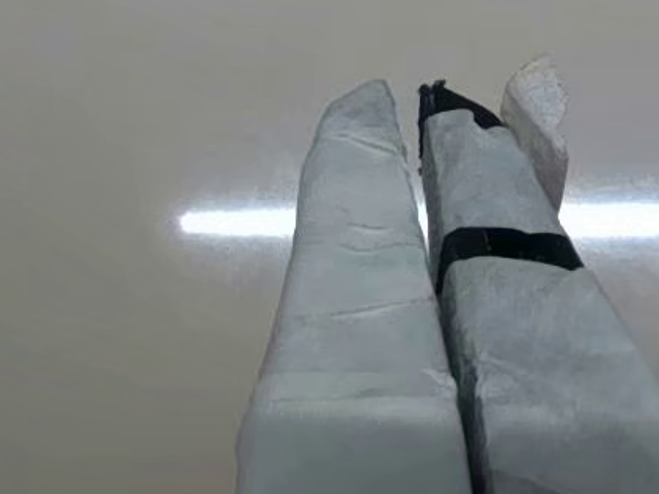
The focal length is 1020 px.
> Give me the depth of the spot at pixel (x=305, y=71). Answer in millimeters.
325mm.
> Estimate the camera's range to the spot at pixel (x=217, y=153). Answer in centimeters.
32.6cm.
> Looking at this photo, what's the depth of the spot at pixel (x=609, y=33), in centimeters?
31.3cm.
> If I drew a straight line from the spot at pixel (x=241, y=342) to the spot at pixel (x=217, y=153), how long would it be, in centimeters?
6.1cm.
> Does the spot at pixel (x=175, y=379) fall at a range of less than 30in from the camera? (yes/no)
Yes.
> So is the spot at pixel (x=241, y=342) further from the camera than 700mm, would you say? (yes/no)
No.
